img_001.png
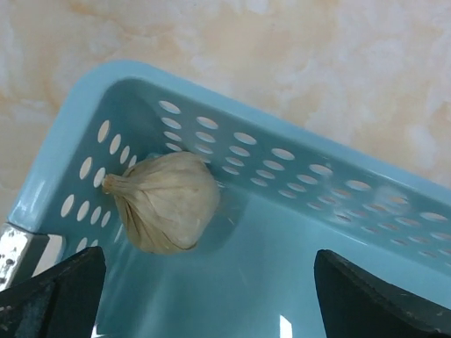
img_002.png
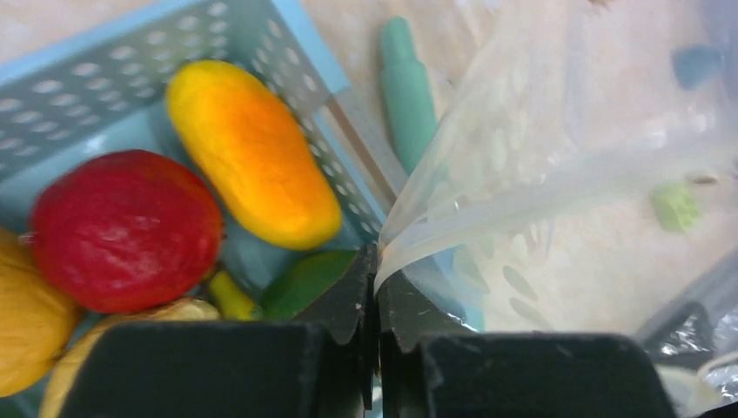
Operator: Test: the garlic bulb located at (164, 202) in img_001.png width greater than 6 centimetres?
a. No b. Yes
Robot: a
